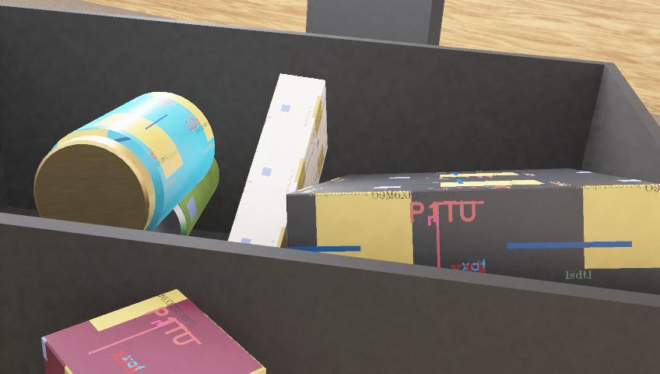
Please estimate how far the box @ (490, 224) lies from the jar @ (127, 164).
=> 22.3 cm
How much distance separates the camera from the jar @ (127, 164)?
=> 47.0 cm
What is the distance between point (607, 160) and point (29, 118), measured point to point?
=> 55.3 cm
